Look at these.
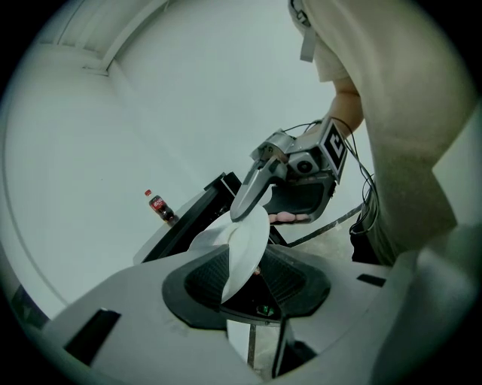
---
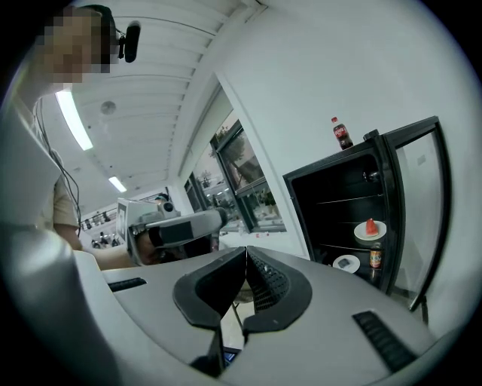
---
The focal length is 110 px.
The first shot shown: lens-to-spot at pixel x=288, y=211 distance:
13.3cm
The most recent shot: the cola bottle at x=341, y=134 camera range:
38.4cm
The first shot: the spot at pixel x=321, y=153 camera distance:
10.8cm
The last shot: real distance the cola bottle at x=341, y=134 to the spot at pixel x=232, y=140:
138.5cm
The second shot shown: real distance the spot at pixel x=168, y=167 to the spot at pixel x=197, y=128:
210.2cm
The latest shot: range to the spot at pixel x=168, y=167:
320.1cm
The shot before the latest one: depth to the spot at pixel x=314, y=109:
55.9cm
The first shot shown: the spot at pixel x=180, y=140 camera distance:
69.7cm
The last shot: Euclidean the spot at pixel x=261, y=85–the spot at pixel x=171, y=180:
409.6cm
